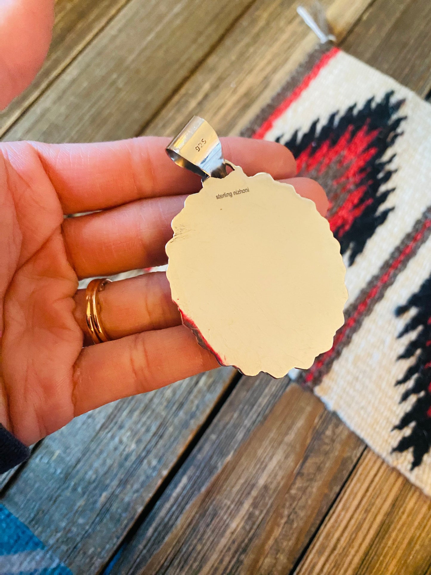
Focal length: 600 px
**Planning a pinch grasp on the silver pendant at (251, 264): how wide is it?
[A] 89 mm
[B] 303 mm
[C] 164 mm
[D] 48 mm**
[D]

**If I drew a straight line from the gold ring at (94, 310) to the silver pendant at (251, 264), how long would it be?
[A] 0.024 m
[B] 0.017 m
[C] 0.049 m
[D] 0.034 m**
[C]

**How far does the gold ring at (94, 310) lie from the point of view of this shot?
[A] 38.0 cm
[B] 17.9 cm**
[B]

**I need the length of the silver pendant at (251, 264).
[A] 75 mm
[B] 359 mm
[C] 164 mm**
[A]

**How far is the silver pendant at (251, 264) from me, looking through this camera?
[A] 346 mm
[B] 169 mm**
[B]

